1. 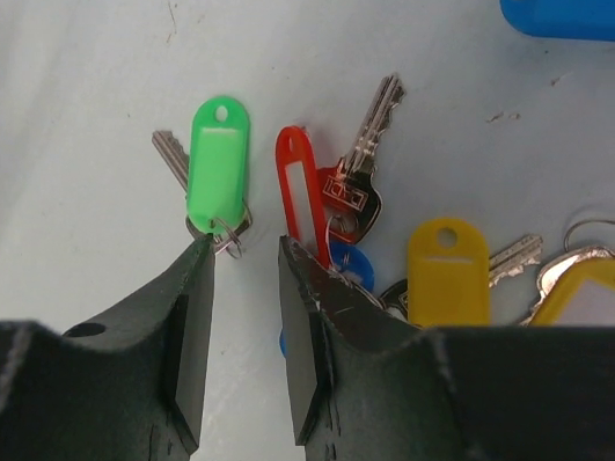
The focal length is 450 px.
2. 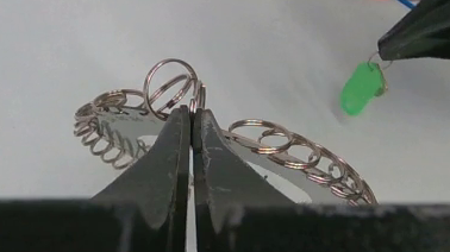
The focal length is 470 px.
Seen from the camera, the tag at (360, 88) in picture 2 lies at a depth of 36.8 centimetres.
